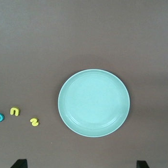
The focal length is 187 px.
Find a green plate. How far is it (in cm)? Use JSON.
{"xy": [93, 102], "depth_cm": 53.6}
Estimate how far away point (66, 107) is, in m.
0.536
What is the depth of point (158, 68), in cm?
50.8
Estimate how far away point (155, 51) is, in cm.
49.5
